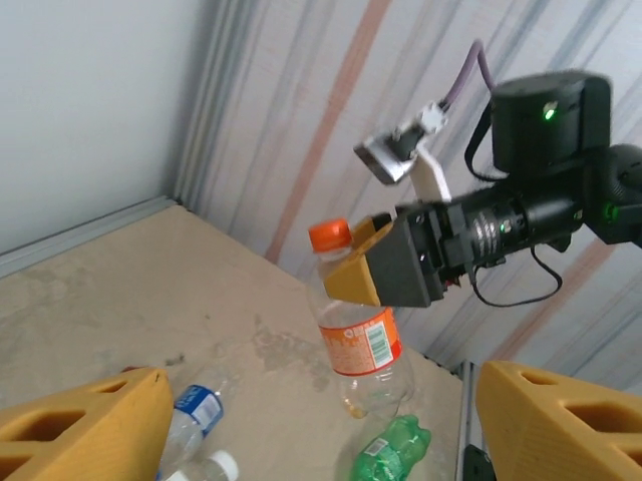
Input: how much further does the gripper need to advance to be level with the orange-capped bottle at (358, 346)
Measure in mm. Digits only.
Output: 154
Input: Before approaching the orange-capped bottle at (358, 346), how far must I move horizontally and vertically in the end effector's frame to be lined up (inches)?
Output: right 1.1 / down 4.9
